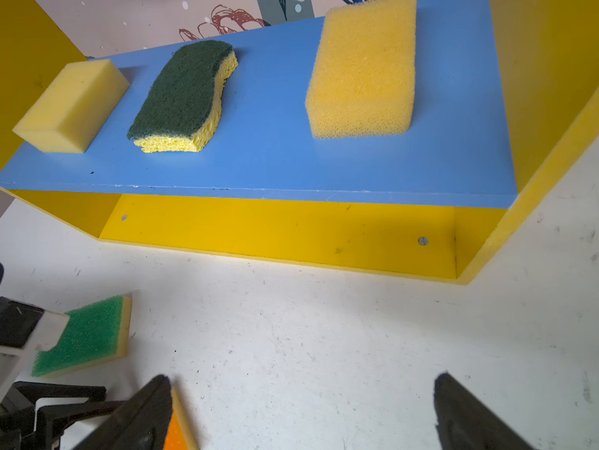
To stretch a string straight from the camera to one object, which needs the shorter string, the yellow sponge at (361, 93) or the orange-topped sponge at (181, 449)?
=> the yellow sponge
If the green-topped sponge at (94, 338) rolls and bumps the yellow sponge at (361, 93), does the yellow sponge at (361, 93) get pushed right or left as the camera sees it?
=> right
If a text caption were centered exactly between the orange-topped sponge at (181, 449) and the yellow sponge at (361, 93), on which side of the caption would the orange-topped sponge at (181, 449) be: left or right?
=> left
As the wrist camera sees it, which direction, left or right, takes the gripper away from contact with the green-topped sponge at (94, 338)?
=> right
From the middle of the image, which direction, right or left, should a sideways sweep go so that it reaches the border having never met the orange-topped sponge at (181, 449)?
=> right
Would the camera flash's light be weaker by the time it reached the green-topped sponge at (94, 338) than at the yellow sponge at (361, 93)?
=> yes
